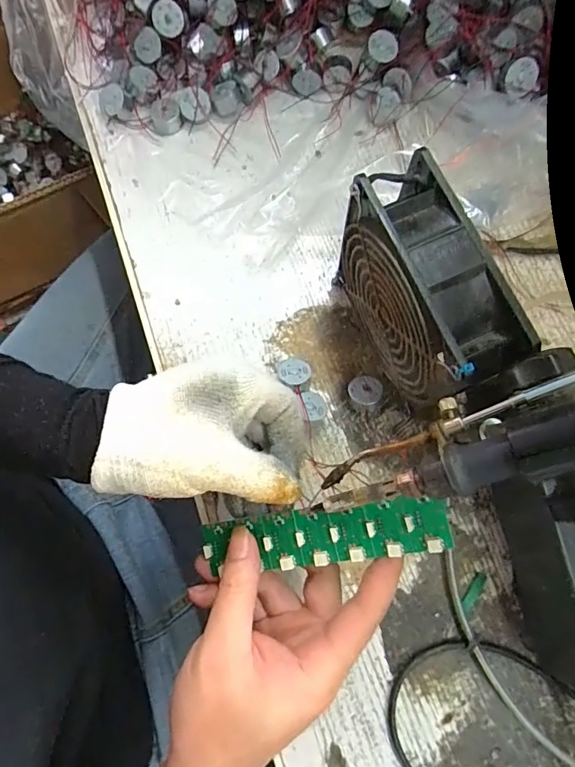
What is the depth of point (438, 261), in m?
0.250
